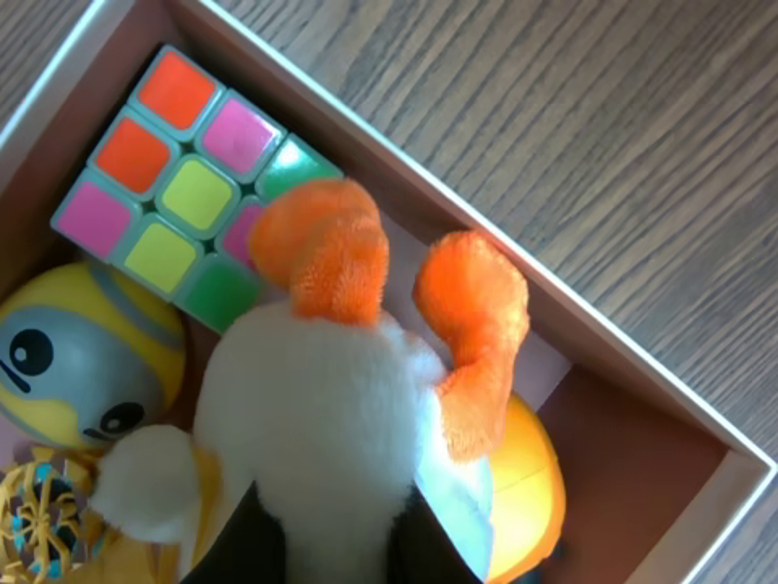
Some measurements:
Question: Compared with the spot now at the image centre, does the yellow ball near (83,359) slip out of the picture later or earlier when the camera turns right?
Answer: earlier

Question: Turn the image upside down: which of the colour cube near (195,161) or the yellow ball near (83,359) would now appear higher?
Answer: the yellow ball

